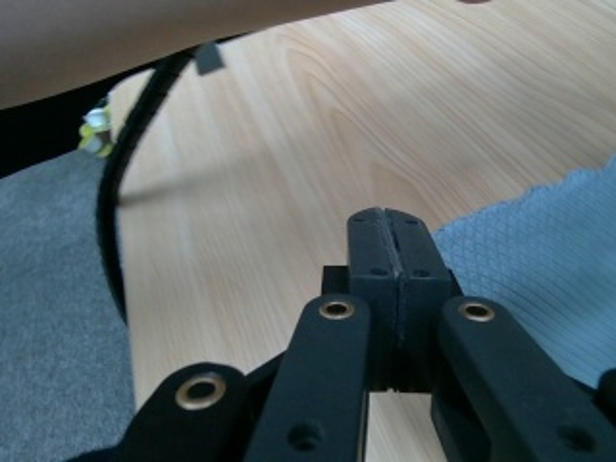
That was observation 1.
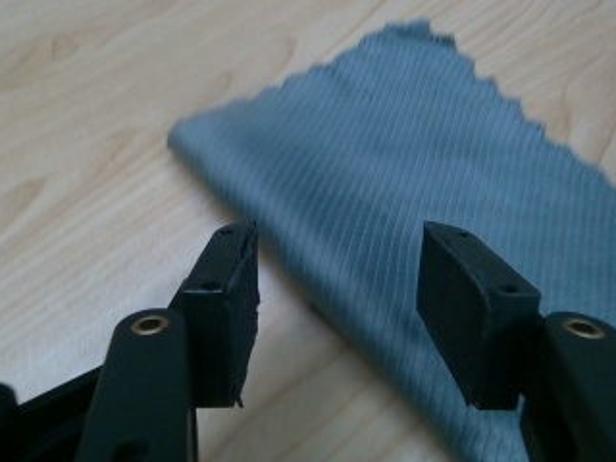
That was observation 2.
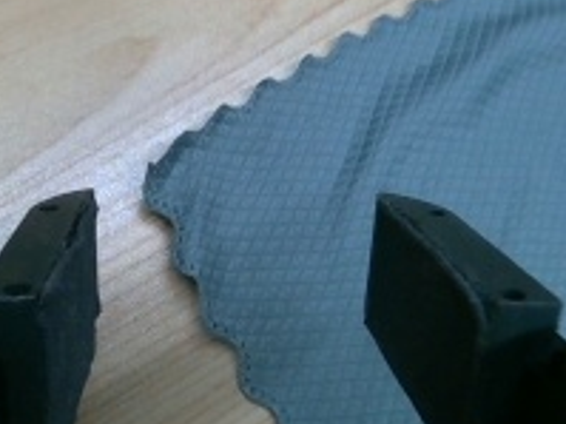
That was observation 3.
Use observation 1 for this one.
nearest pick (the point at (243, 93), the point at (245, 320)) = point at (245, 320)
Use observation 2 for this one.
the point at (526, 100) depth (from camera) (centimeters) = 17.2
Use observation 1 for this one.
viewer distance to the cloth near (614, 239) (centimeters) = 16.2
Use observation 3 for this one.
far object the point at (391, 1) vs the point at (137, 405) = point at (391, 1)
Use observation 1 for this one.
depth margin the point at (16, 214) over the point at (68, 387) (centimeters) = 43.2
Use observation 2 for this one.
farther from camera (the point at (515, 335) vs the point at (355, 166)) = point at (355, 166)
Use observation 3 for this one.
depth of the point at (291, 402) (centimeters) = 11.7
